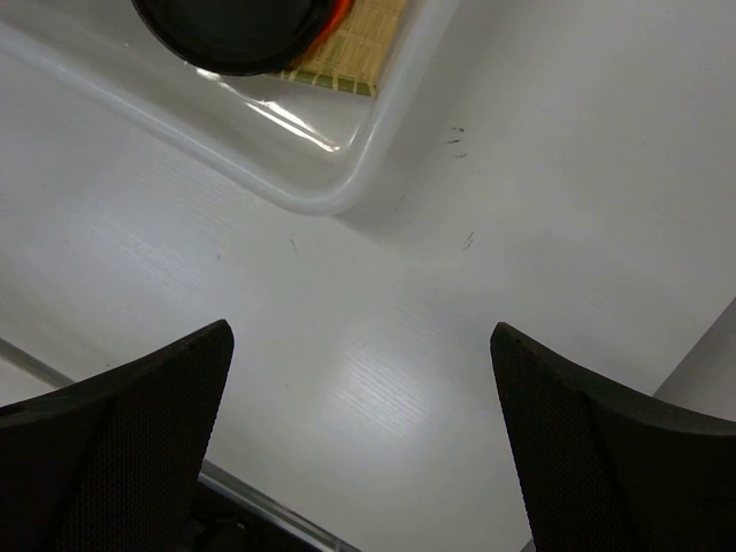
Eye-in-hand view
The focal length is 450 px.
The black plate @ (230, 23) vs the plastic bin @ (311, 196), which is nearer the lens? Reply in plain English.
Looking at the black plate @ (230, 23) and the plastic bin @ (311, 196), the camera sits closer to the plastic bin.
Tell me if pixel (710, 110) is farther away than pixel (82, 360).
no
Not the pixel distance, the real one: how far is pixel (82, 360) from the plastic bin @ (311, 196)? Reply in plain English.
The distance from pixel (82, 360) to the plastic bin @ (311, 196) is 33.8cm.
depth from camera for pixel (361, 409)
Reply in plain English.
The distance between the lens and pixel (361, 409) is 44.7cm.
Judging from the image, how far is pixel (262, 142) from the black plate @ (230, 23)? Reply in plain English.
The black plate @ (230, 23) lies at a distance from pixel (262, 142) of about 9.4cm.
